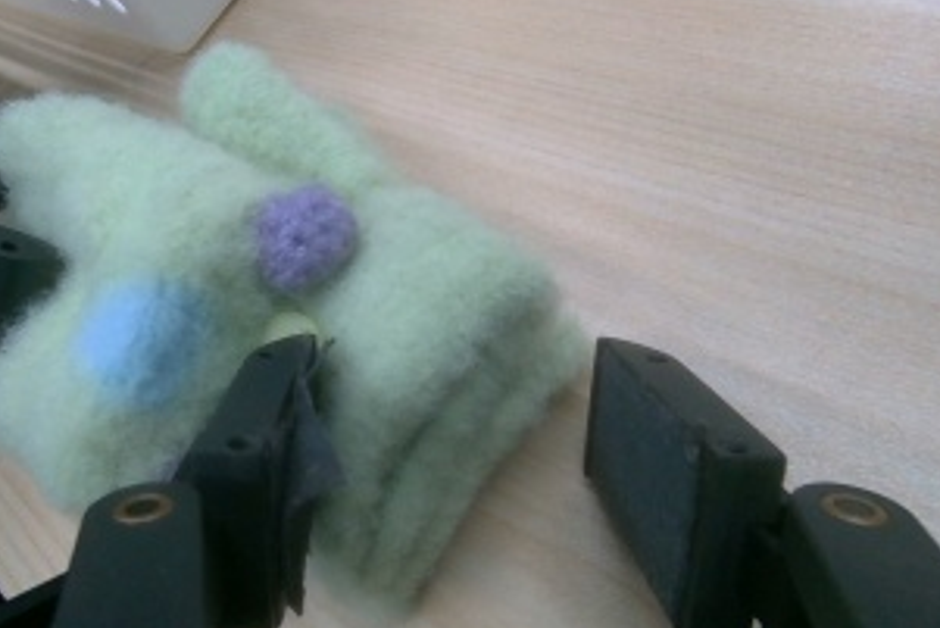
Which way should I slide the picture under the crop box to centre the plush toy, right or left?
right
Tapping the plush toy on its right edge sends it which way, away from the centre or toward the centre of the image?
away from the centre
